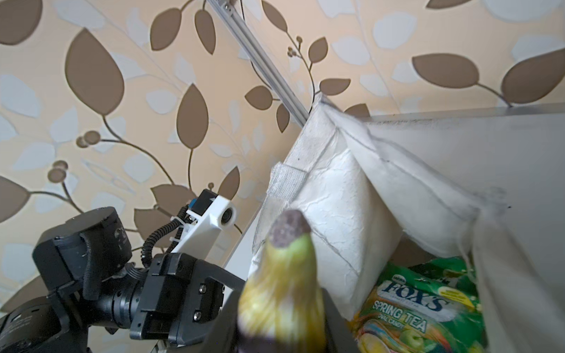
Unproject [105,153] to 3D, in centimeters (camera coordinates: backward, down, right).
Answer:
(-50.2, -4.8, -38.2)

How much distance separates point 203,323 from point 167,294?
0.041 metres

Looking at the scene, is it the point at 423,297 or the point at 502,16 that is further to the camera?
the point at 502,16

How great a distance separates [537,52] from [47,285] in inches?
26.60

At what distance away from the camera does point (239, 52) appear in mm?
657

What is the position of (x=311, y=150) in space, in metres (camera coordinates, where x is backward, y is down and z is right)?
(-0.236, -0.025, 0.029)

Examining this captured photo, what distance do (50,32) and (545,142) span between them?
33.44 inches

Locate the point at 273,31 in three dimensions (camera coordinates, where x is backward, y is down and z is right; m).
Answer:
(-0.590, -0.348, -0.023)

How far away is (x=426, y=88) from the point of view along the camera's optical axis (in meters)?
0.491

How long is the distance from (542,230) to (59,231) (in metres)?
0.554

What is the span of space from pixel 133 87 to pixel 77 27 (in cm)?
13.1

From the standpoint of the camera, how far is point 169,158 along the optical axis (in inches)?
22.91

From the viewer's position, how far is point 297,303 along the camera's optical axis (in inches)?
2.74

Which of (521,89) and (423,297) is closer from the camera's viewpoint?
(423,297)

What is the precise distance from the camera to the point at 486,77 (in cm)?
41.2

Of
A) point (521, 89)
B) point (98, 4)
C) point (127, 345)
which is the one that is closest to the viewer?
point (521, 89)

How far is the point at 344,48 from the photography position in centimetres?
51.8

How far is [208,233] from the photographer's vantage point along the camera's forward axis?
0.279 metres

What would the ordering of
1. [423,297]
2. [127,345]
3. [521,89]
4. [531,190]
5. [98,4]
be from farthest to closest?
1. [127,345]
2. [98,4]
3. [521,89]
4. [531,190]
5. [423,297]

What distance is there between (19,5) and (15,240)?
0.395m

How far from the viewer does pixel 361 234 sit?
10.07 inches

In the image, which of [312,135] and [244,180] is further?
[244,180]

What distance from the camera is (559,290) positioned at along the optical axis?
0.268 metres
